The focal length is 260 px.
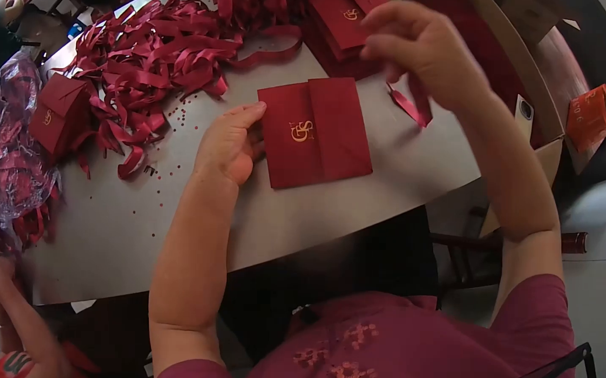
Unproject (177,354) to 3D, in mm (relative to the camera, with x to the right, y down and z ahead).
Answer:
(-139, 193, 228)

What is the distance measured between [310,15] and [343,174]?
10.85 inches

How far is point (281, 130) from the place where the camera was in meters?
0.331

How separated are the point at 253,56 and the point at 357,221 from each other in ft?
1.015

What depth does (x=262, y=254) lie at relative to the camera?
1.133 feet

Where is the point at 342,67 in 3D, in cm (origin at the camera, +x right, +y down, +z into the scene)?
(6.3, -18.6, 36.6)

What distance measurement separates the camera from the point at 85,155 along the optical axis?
363 mm

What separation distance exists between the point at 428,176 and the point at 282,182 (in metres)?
0.210

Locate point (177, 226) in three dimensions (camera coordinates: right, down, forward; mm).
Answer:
(-140, 44, 266)

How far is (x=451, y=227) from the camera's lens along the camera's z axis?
106.0 cm

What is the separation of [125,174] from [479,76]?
0.488 metres

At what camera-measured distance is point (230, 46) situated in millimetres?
389

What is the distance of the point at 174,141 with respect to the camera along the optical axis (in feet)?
1.211

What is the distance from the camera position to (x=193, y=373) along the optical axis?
21.7cm

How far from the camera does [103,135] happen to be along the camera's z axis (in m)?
0.348

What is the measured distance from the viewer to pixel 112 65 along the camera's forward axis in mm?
355
